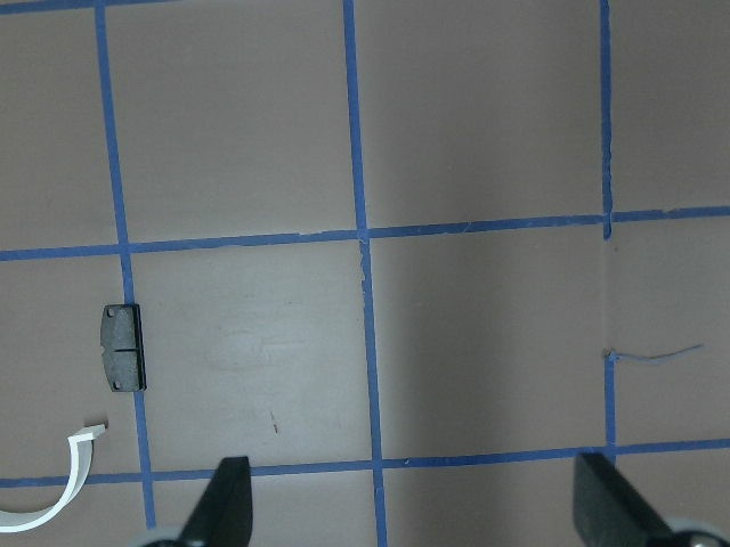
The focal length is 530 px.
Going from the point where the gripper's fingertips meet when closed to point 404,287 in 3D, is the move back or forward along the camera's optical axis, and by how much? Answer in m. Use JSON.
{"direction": "forward", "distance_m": 0.367}

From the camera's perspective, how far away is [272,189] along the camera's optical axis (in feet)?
1.70

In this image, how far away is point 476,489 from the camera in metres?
0.55

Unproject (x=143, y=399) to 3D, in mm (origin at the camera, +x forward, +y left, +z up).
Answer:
(540, 229, -126)

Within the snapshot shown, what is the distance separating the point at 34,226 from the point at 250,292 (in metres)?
0.22

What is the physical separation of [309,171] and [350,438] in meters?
0.27

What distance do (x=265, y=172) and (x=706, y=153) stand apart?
430mm

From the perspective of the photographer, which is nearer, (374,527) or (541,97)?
(541,97)

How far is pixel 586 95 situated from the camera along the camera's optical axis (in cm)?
50.8

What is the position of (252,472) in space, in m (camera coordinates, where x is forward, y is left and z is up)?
(0.546, 0.119, -0.203)

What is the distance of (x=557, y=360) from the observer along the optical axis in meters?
0.53

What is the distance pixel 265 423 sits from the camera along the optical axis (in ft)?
1.77

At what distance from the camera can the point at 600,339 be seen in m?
0.53

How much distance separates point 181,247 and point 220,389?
14.8 centimetres

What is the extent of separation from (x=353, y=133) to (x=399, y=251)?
0.12m

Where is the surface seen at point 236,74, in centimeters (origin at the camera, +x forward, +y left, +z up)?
(50.8, 12.6, 19.3)

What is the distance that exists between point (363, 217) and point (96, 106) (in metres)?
0.28

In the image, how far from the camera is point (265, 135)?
0.51 meters

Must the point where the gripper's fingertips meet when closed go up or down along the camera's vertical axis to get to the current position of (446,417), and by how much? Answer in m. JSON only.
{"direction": "down", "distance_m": 0.087}

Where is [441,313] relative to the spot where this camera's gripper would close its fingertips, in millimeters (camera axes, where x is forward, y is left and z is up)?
(369, -62, 19)

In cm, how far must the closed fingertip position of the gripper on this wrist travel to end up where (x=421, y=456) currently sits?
40.6

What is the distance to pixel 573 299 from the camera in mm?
527

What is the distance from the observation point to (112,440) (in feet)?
1.78
